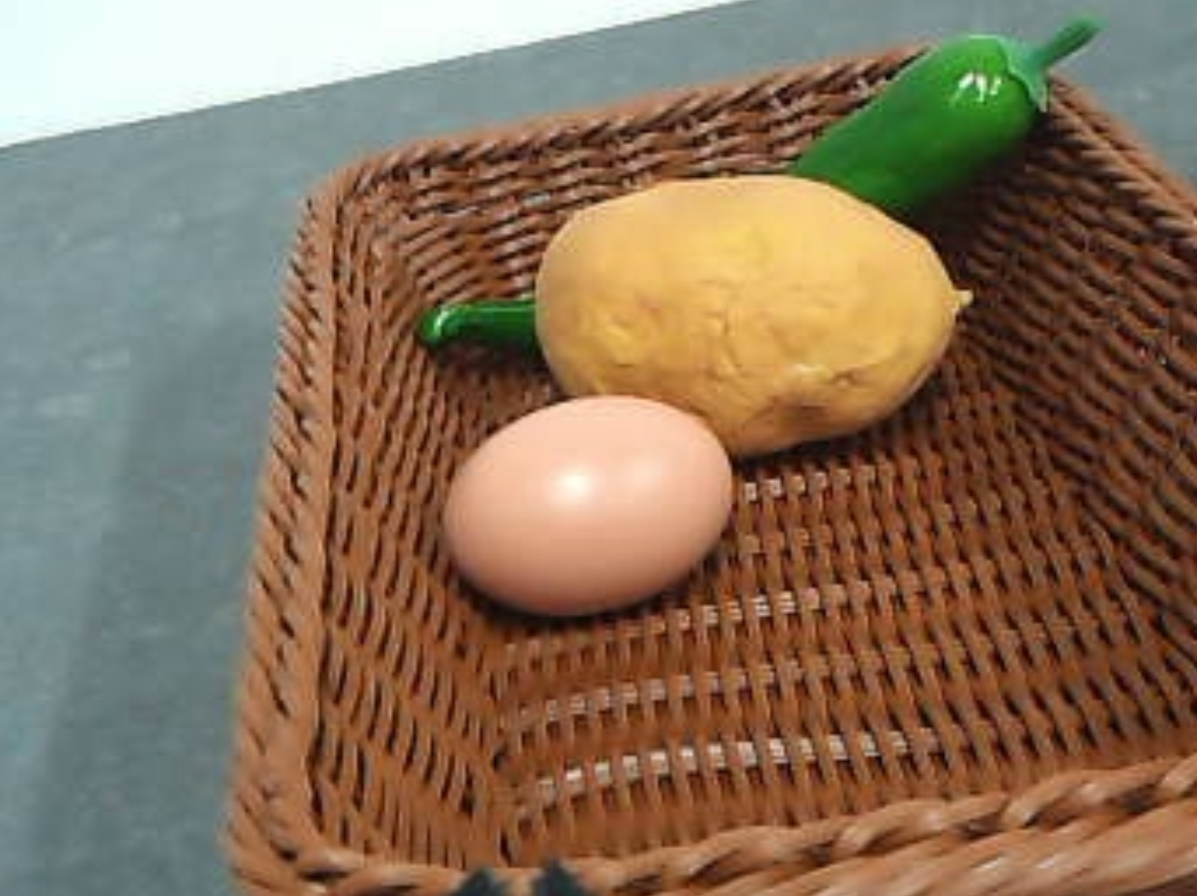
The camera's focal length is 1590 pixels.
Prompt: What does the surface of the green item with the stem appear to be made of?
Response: It appears to be made of glossy plastic.

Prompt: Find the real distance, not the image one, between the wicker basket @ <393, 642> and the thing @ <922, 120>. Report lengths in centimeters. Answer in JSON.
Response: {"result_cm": 19.4}

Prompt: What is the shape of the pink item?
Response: A smooth oval

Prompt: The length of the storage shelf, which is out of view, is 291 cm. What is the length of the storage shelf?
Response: The length of the storage shelf is 291 cm.

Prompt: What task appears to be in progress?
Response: Picking or placing food items

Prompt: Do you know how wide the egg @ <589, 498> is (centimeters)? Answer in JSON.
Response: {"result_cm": 5.8}

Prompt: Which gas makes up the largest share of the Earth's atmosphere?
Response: Nitrogen makes up the largest share of the Earth's atmosphere.

